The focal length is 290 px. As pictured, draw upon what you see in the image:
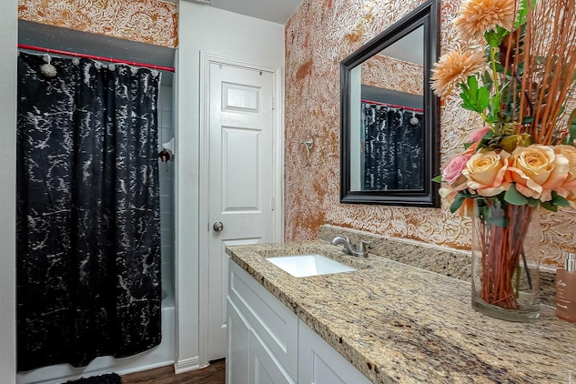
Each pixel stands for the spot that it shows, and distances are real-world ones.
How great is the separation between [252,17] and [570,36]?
204cm

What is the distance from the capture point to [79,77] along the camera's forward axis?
6.15ft

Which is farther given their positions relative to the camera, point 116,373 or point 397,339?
point 116,373

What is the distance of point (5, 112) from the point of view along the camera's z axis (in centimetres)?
114

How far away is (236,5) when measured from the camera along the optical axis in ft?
6.65

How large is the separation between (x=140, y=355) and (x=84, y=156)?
1379 millimetres

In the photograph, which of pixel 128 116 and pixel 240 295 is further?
pixel 128 116

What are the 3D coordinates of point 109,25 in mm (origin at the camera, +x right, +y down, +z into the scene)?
(-1131, -1058, 1857)

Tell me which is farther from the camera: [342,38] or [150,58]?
[150,58]

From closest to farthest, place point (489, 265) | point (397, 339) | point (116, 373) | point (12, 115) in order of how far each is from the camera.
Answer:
point (397, 339), point (489, 265), point (12, 115), point (116, 373)

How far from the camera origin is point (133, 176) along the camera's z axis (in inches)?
78.4

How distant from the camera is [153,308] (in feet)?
6.58

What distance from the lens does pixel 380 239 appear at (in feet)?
4.09

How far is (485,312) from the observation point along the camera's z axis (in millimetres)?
658

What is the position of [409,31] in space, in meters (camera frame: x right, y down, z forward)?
(0.48, -0.63, 1.14)

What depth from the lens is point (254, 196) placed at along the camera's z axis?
7.20 feet

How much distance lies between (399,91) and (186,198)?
1447 mm

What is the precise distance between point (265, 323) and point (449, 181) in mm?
717

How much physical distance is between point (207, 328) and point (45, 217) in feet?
4.06

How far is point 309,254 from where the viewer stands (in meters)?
1.46

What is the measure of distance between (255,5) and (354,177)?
4.79ft

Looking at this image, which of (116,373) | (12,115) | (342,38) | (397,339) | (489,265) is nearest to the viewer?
(397,339)

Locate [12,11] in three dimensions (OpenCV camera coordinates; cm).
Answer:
(-114, -74, 121)
